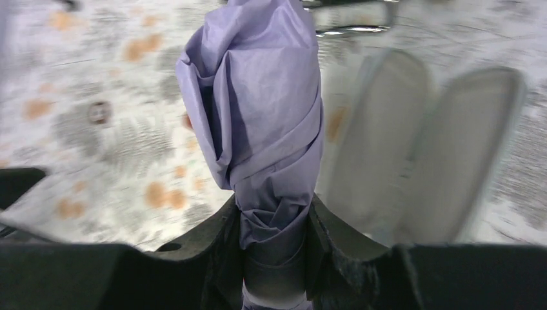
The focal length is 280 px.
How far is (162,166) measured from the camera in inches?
16.10

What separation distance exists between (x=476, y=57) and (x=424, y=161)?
0.112 meters

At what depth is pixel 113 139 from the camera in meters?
0.451

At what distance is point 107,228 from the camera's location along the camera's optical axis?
0.445 metres

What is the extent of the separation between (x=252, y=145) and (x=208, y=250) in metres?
0.038

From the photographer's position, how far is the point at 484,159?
262mm

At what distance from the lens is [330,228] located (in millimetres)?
88

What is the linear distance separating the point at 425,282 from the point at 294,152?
68 mm

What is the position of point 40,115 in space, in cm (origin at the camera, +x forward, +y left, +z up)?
(53.0, 45.3, 8.1)

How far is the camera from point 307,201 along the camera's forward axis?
10.7 centimetres

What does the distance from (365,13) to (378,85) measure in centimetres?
8.4

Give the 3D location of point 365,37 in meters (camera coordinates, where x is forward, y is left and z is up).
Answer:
(0.310, -0.100, 0.135)

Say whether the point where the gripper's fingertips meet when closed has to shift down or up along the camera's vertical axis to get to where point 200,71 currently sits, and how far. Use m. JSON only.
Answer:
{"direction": "up", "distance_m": 0.047}

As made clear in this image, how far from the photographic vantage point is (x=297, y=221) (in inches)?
4.08

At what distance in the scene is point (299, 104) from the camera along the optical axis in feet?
0.298

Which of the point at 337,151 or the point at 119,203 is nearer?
the point at 337,151

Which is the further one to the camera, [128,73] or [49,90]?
[49,90]

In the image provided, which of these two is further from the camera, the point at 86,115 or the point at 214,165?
the point at 86,115

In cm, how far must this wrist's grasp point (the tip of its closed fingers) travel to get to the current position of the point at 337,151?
18.2

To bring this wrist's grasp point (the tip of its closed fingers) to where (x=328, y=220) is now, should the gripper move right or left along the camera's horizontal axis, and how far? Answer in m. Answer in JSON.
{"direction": "right", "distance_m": 0.019}

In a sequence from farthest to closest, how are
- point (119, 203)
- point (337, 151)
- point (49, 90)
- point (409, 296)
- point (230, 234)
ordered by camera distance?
1. point (49, 90)
2. point (119, 203)
3. point (337, 151)
4. point (230, 234)
5. point (409, 296)

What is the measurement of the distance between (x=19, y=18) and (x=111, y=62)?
309mm

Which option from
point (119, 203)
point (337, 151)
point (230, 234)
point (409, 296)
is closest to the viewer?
point (409, 296)

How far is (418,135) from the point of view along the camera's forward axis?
0.932 feet

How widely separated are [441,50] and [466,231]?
181 mm

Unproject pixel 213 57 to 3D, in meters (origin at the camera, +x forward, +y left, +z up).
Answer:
(0.089, 0.020, 0.032)

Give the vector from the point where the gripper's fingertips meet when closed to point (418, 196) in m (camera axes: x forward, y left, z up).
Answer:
(0.131, -0.145, -0.021)
